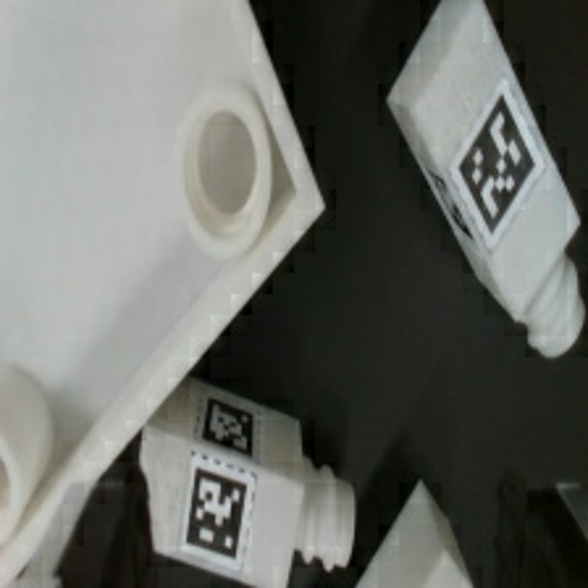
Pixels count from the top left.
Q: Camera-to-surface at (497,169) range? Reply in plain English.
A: Maybe 146mm.
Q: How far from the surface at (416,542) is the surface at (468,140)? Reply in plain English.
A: Approximately 107mm.
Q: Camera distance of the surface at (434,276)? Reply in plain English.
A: Its depth is about 184mm.
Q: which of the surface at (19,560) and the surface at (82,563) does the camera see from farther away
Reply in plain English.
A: the surface at (19,560)
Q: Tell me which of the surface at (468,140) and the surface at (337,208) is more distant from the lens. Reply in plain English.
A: The surface at (337,208) is more distant.
